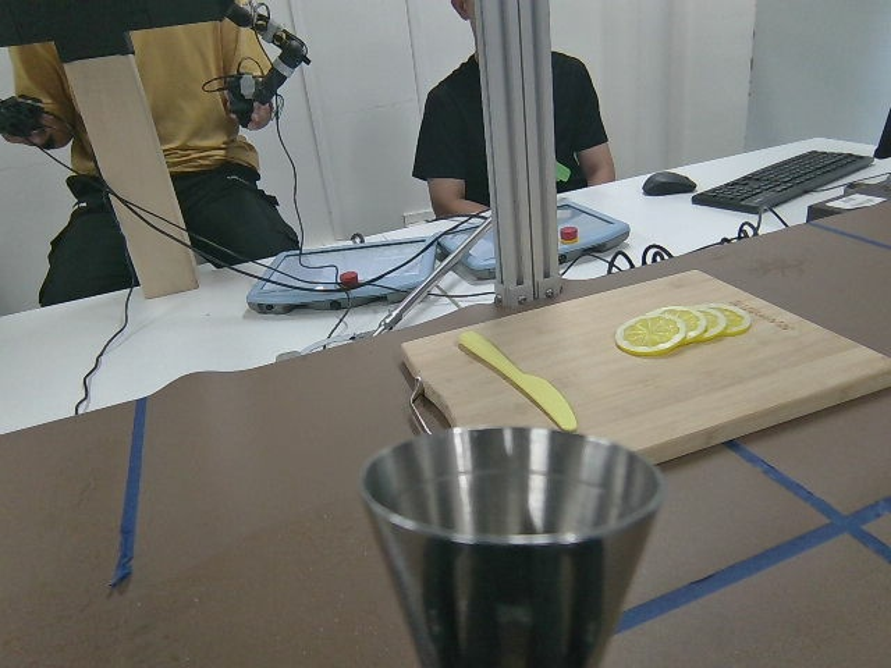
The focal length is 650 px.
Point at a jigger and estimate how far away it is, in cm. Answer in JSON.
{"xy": [481, 501], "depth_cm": 20.1}
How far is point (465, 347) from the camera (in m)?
0.57
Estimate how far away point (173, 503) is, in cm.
46.0
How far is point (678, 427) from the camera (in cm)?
44.2
